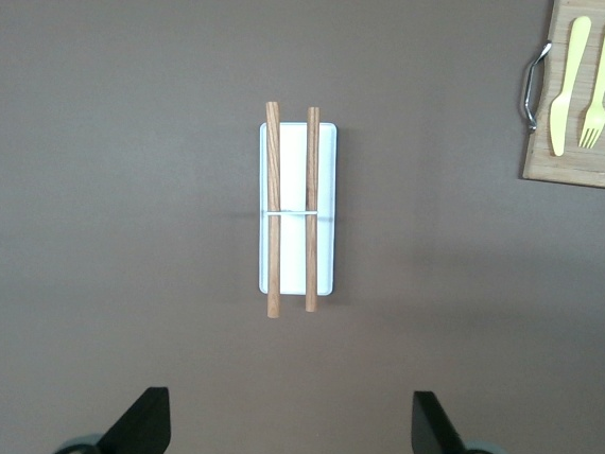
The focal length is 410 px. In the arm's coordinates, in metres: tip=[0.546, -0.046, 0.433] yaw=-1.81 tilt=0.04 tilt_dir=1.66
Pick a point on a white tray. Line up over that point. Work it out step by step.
White tray: pixel (294, 132)
Where the gripper would land: (322, 273)
Gap right in the image ≈ -0.033 m
Gap up in the image ≈ 0.192 m
Image right, in the arm's axes = (cos(yaw), sin(yaw)) = (cos(-1.81), sin(-1.81)) = (-0.237, -0.972)
Image up, in the arm's axes = (-sin(yaw), cos(yaw)) = (0.972, -0.237)
Move = gap right * image right + gap up * image up = -0.033 * (-0.237, -0.972) + 0.192 * (0.972, -0.237) = (0.194, -0.013) m
New position = tip + move = (0.546, -0.046) + (0.194, -0.013) = (0.740, -0.059) m
Length of the move = sqrt(0.194^2 + (-0.013)^2) = 0.194 m
Already lined up (within 0.02 m)? 0.194 >= 0.02, so no
